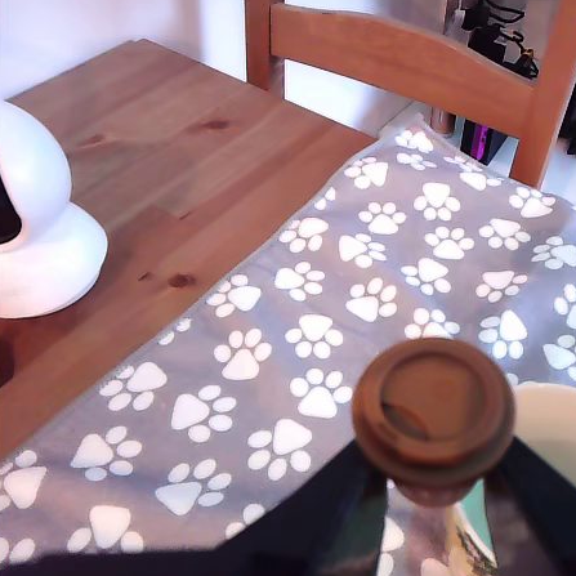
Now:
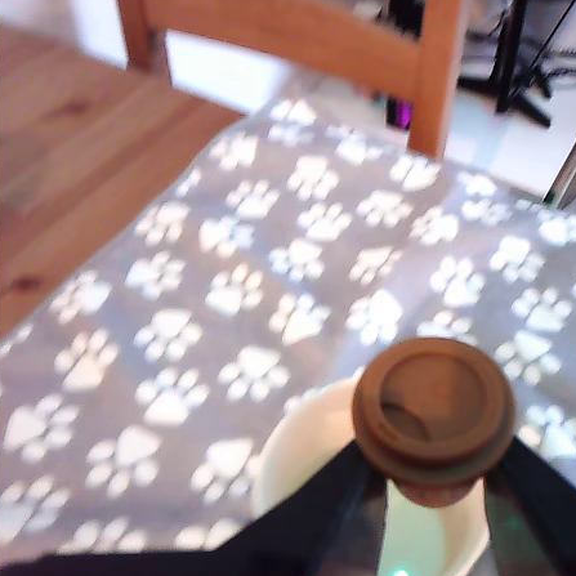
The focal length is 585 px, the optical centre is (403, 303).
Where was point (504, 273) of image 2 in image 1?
out of view
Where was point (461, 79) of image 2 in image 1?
hidden
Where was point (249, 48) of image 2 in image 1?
[364, 80]
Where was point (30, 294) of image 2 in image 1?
[187, 290]
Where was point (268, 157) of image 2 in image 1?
[397, 180]
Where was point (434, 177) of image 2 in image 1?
[551, 208]
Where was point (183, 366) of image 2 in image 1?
[329, 366]
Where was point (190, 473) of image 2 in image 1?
hidden
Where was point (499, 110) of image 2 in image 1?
[570, 151]
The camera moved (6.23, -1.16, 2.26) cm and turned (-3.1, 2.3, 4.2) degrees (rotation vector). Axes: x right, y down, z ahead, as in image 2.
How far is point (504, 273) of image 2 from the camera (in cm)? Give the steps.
In image 1: out of view, so can't triangulate
Estimated depth: about 35.5 cm
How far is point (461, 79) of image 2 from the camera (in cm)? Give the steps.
In image 1: hidden, so can't triangulate
Estimated depth: about 99.3 cm
